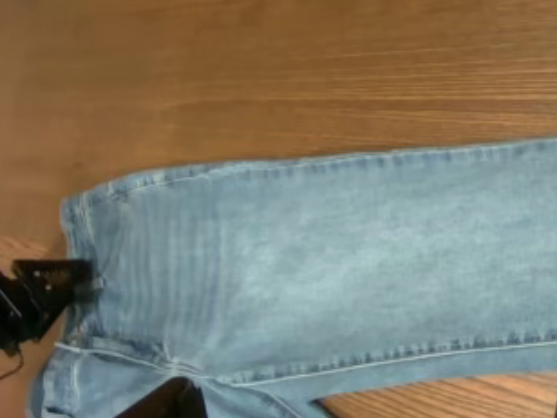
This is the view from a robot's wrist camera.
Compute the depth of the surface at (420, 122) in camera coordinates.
49.7 centimetres.

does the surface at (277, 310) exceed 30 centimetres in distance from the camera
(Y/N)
Y.

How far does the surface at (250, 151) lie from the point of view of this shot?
63.0 centimetres.

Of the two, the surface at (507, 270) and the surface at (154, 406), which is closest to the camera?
The surface at (154, 406).

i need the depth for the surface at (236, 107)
65.4 centimetres.

